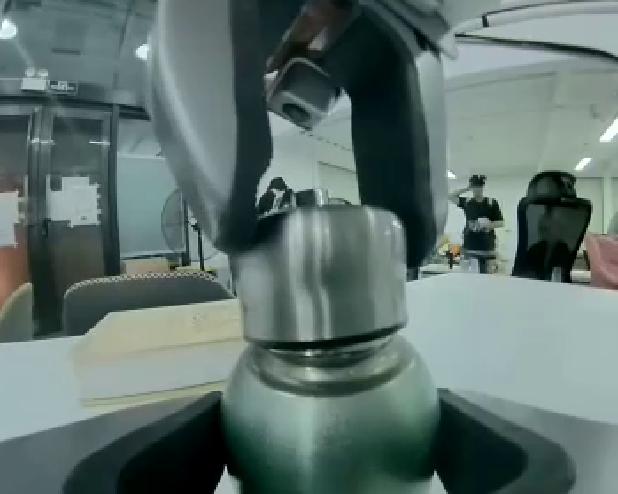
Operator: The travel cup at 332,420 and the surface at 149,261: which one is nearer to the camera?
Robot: travel cup at 332,420
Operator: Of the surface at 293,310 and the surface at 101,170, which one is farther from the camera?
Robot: surface at 101,170
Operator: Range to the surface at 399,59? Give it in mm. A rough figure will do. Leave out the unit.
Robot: 78
